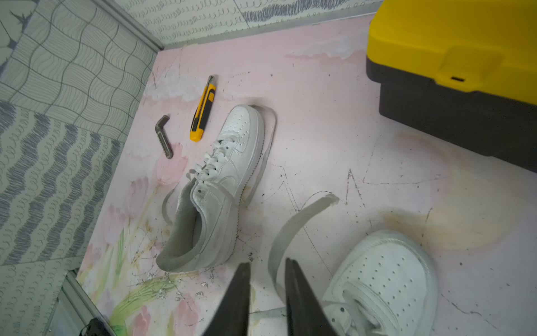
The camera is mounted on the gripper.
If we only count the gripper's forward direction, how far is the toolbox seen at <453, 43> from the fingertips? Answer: 8.6cm.
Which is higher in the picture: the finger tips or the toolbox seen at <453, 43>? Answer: The toolbox seen at <453, 43>.
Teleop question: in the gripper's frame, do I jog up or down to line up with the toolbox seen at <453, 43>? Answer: Up.
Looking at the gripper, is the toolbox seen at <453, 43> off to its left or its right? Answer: Right.
